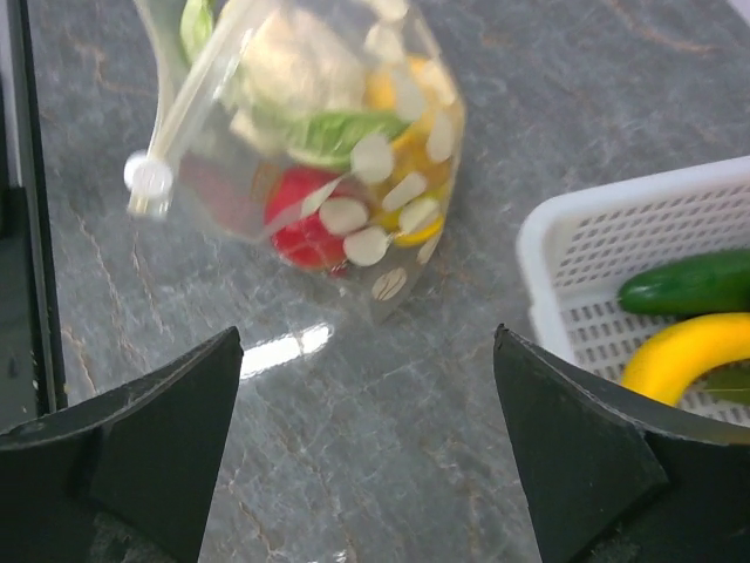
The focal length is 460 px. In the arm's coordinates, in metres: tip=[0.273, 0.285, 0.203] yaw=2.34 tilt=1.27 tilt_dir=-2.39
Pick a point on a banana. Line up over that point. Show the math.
Banana: pixel (699, 345)
Where the gripper would land: (359, 418)
Offset right in the image: about 0.227 m
Offset up in the image: about 0.039 m
Image right, in the arm's axes = (cos(yaw), sin(yaw)) = (cos(2.34), sin(2.34)) = (-0.696, 0.718)
Image up, in the arm's axes = (-sin(yaw), cos(yaw)) = (-0.718, -0.696)
Move = offset right * image right + offset up * image up = 0.227 * (-0.696, 0.718) + 0.039 * (-0.718, -0.696) = (-0.186, 0.136) m
Target = tip + move = (0.273, 0.285) + (-0.186, 0.136) = (0.087, 0.421) m
Distance to move = sqrt((-0.186)^2 + 0.136^2) = 0.230 m
Lined up already (within 0.02 m)? 0.230 >= 0.02, so no
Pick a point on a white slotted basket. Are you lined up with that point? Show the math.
White slotted basket: pixel (587, 239)
Where the gripper would land: (359, 418)
Offset right in the image: about 0.145 m
Offset up in the image: about 0.100 m
Image right, in the arm's axes = (cos(yaw), sin(yaw)) = (cos(2.34), sin(2.34)) = (-0.696, 0.718)
Image up, in the arm's axes = (-sin(yaw), cos(yaw)) = (-0.718, -0.696)
Move = offset right * image right + offset up * image up = 0.145 * (-0.696, 0.718) + 0.100 * (-0.718, -0.696) = (-0.173, 0.035) m
Target = tip + move = (0.273, 0.285) + (-0.173, 0.035) = (0.100, 0.320) m
Distance to move = sqrt((-0.173)^2 + 0.035^2) = 0.177 m
Lined up (within 0.02 m)? 0.177 >= 0.02, so no
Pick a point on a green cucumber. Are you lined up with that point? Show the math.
Green cucumber: pixel (704, 284)
Where the gripper would land: (359, 418)
Offset right in the image: about 0.243 m
Offset up in the image: about 0.083 m
Image right, in the arm's axes = (cos(yaw), sin(yaw)) = (cos(2.34), sin(2.34)) = (-0.696, 0.718)
Image up, in the arm's axes = (-sin(yaw), cos(yaw)) = (-0.718, -0.696)
Move = offset right * image right + offset up * image up = 0.243 * (-0.696, 0.718) + 0.083 * (-0.718, -0.696) = (-0.229, 0.117) m
Target = tip + move = (0.273, 0.285) + (-0.229, 0.117) = (0.044, 0.402) m
Distance to move = sqrt((-0.229)^2 + 0.117^2) = 0.257 m
Lined up (within 0.02 m)? 0.257 >= 0.02, so no
